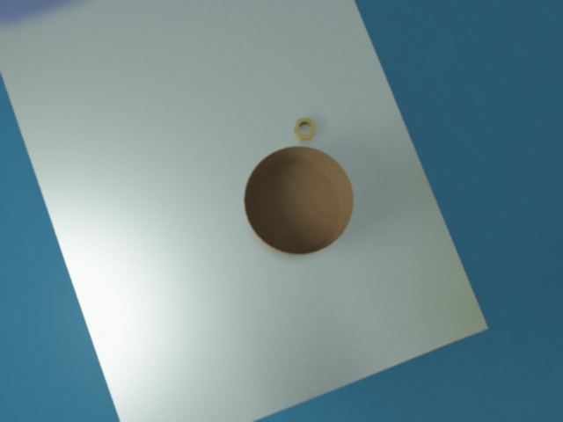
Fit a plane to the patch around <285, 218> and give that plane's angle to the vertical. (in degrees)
90 degrees.

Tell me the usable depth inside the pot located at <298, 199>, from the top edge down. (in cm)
10.2 cm.

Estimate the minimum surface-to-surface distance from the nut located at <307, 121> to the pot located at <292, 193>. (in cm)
3.9 cm.

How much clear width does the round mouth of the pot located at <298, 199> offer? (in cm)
18.4 cm.

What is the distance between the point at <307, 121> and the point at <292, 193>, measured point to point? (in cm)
13.8 cm.

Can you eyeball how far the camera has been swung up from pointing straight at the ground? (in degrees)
6 degrees.

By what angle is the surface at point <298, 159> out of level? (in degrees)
79 degrees.

